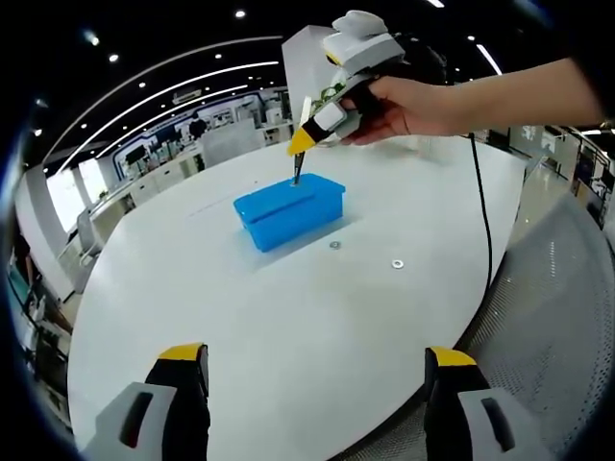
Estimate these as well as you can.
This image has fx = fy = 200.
From this vantage point, how far off is pixel (430, 119)? Report lengths in centimetres.
=> 14.4
How far into the scene is pixel (198, 328), counting from the camera? Report lengths in centimetres.
=> 20.8
Which object has the greater depth, pixel (163, 165) or pixel (298, 337)?
=> pixel (163, 165)
